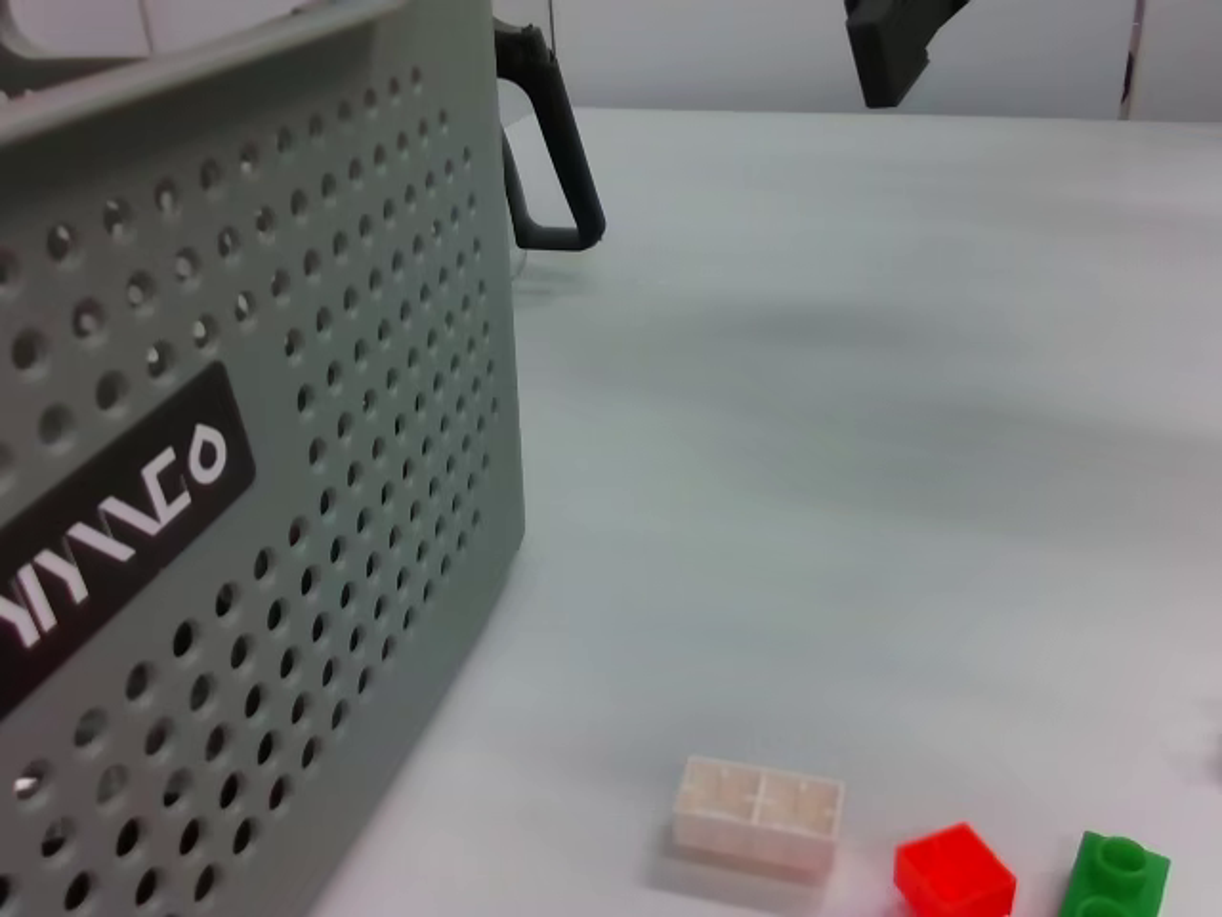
If you extend the line from the green block at [1117, 877] through the pale block at [762, 816] beyond the pale block at [762, 816], does it keep heading left or right horizontally?
Answer:
left
If the pale block at [762, 816] is going to bump into the green block at [1117, 877] by moving sideways, it has to move which way in the picture, right or left?
Answer:
right
